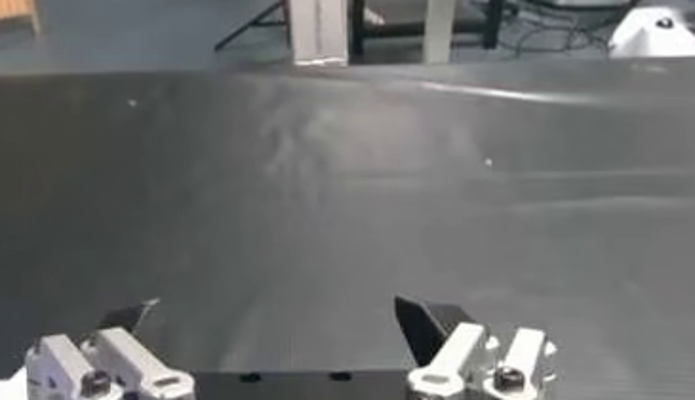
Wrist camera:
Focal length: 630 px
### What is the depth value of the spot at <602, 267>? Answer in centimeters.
Approximately 37.3 cm.

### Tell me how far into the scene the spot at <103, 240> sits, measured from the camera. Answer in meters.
Approximately 0.375 m.

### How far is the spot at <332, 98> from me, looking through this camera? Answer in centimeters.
Approximately 51.3 cm.

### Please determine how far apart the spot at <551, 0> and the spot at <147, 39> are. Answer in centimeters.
Approximately 164.7 cm.

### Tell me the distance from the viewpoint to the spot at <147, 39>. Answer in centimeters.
Approximately 249.8 cm.

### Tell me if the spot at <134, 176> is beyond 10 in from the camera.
Yes.

